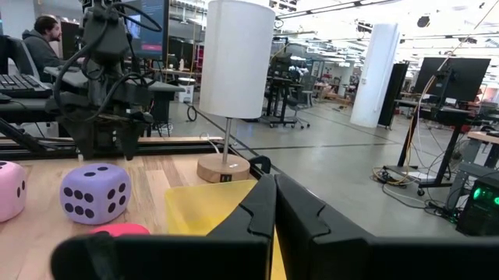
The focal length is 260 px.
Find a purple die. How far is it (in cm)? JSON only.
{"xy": [96, 187], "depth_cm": 40.0}
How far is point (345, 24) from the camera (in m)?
5.743
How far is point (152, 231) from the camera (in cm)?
42.9
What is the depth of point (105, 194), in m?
0.410
